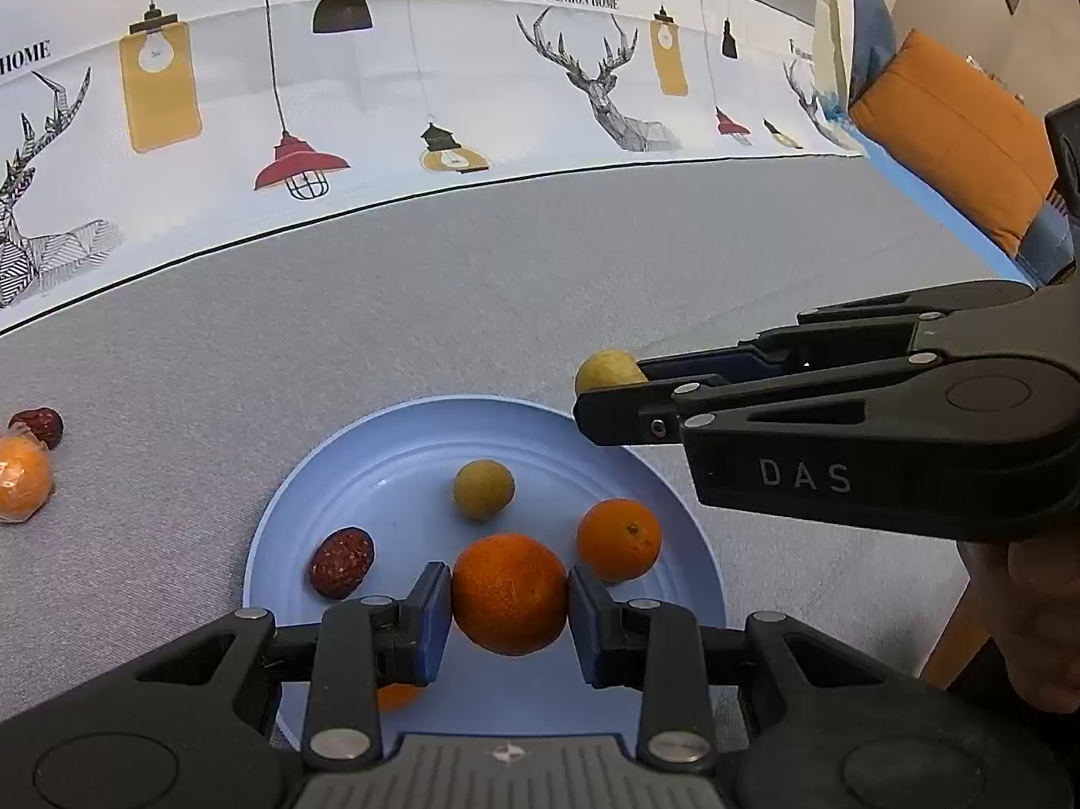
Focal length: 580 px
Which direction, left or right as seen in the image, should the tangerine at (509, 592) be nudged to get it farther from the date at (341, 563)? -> right
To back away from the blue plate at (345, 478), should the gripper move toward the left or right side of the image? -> right
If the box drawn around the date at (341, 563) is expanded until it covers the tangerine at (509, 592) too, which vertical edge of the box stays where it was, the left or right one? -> left
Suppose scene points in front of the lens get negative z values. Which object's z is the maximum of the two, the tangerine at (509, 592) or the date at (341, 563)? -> the tangerine
